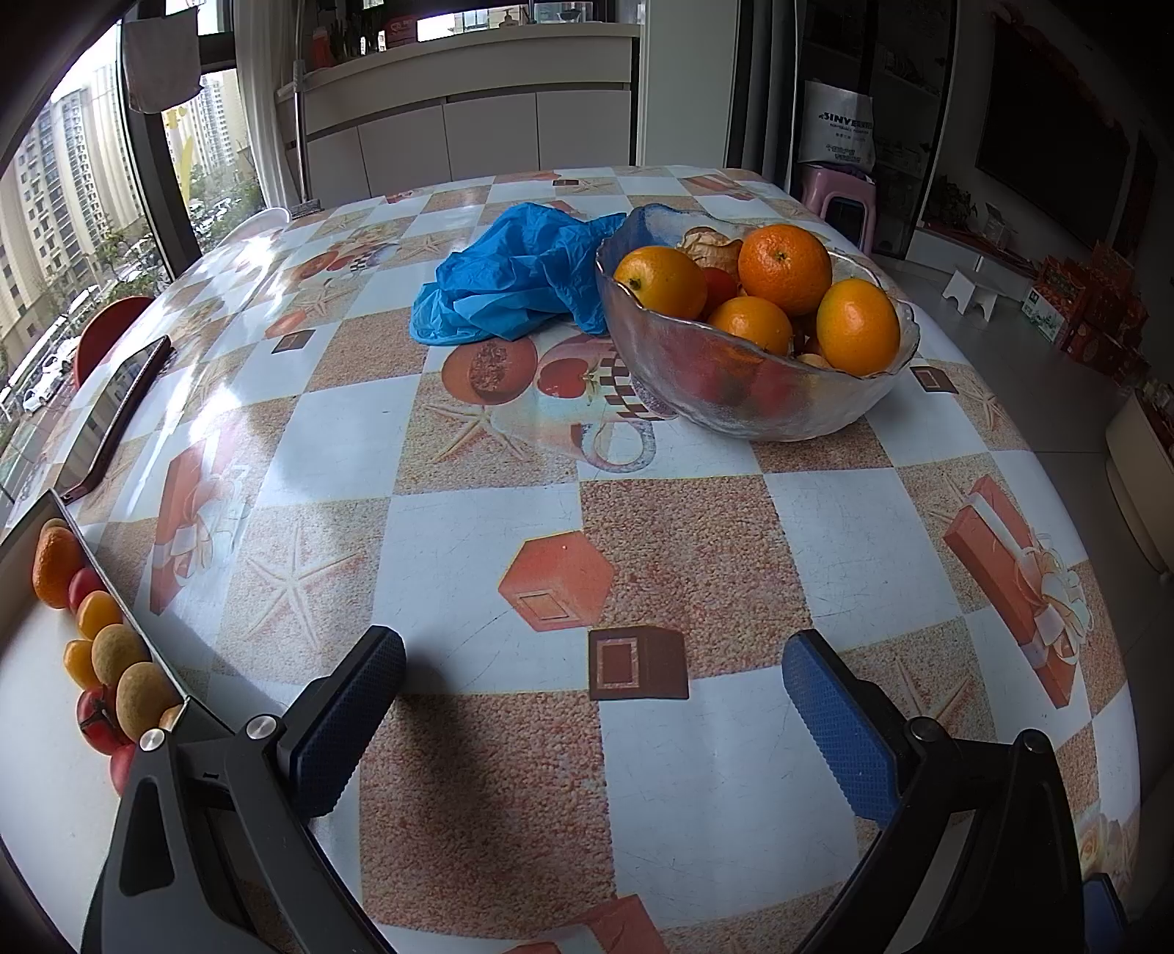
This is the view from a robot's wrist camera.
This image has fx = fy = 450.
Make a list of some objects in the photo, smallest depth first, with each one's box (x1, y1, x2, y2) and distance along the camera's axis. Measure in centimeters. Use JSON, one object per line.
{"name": "glass bowl", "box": [595, 205, 920, 441], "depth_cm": 12.5}
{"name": "orange fruit", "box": [816, 277, 900, 376], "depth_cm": 13.1}
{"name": "orange fruit", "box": [613, 246, 708, 319], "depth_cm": 13.8}
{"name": "orange fruit", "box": [738, 224, 832, 315], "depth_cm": 14.3}
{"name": "orange fruit", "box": [709, 296, 793, 355], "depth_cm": 14.5}
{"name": "red apple", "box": [701, 267, 737, 319], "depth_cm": 16.1}
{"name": "blue plastic bag", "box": [410, 203, 626, 345], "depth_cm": 17.3}
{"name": "pink plastic stool", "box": [799, 164, 877, 255], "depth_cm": 107.1}

